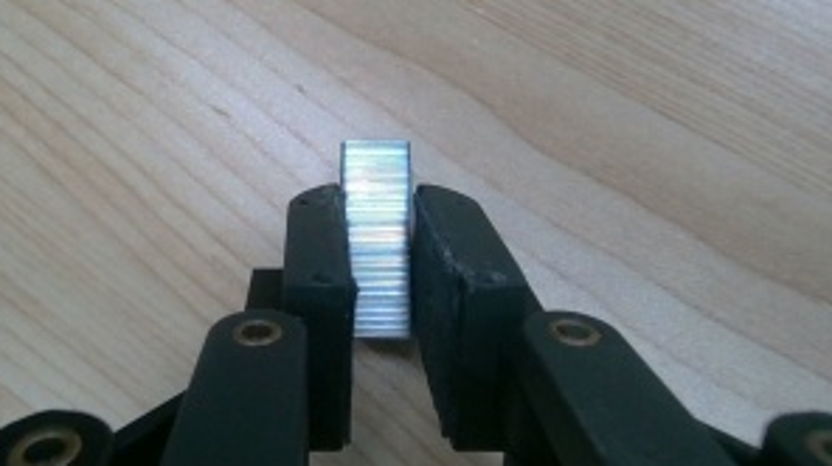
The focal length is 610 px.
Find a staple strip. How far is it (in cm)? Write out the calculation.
Pixel: (378, 240)
Opposite edges: (376, 141), (376, 338)
Span in pixels = 338 - 141 = 197 px
Actual span ≈ 3.1 cm
Distance from the camera = focal length · actual span / span in pixels = 610 · 3.1 / 197 = 9.6 cm
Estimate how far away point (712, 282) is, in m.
0.108
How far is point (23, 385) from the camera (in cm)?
11.5
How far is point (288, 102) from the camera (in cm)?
12.9
